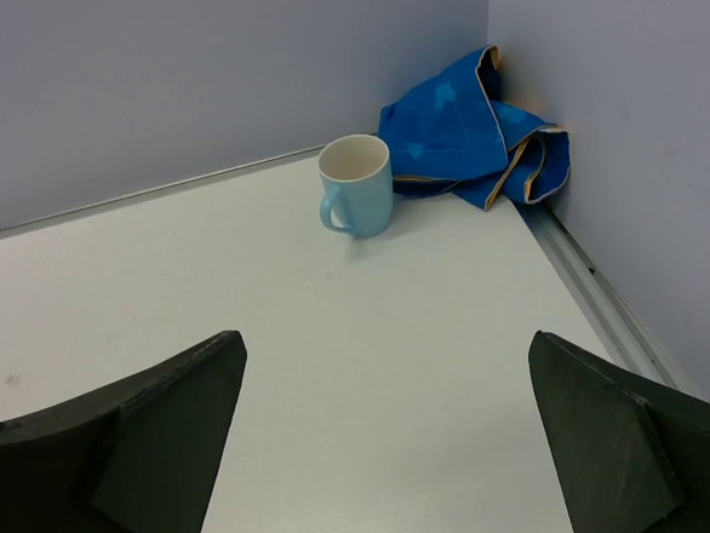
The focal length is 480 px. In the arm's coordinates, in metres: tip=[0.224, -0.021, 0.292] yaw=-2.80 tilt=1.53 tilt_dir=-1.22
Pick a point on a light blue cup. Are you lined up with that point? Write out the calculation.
Light blue cup: at (354, 164)
Spot straight below the gripper: (431, 527)
Gap right in the picture ≈ -0.065 m
Gap up in the picture ≈ 0.361 m
Picture right, in the arm's axes = (cos(yaw), sin(yaw)) = (cos(-2.80), sin(-2.80)) = (-0.942, -0.335)
Picture up, in the arm's axes = (-sin(yaw), cos(yaw)) = (0.335, -0.942)
Move = gap right × picture right + gap up × picture up = -0.065 × (-0.942, -0.335) + 0.361 × (0.335, -0.942) = (0.182, -0.318) m
New position = tip + move = (0.224, -0.021) + (0.182, -0.318) = (0.406, -0.339) m
Length of the move = √(0.182² + (-0.318)²) = 0.366 m
Lined up (within 0.02 m)? 0.366 ≥ 0.02, so no
